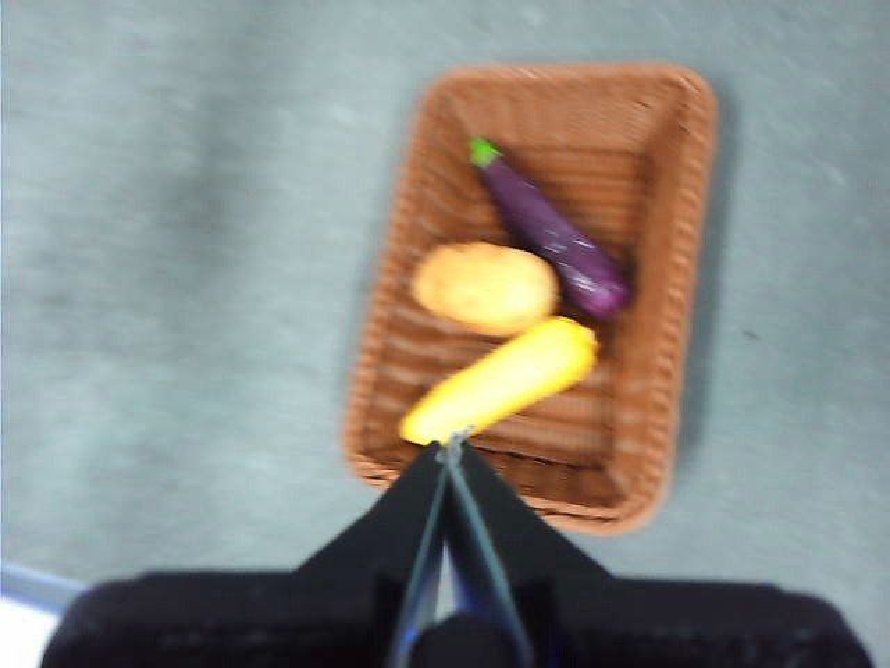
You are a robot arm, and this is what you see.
Tell me the distance from the viewpoint to the potato.
I'd estimate 37.8cm.
Tell me the distance from the viewpoint to the purple eggplant.
I'd estimate 38.6cm.
Tell me the distance from the viewpoint to the wicker basket.
I'd estimate 44.1cm.
Tell me the distance from the viewpoint to the corn.
I'd estimate 37.7cm.
What would a ruler say the corn is, lengthwise?
I make the corn about 13.5cm.
Test: the corn width greater than 1.5cm? Answer yes or no.
yes
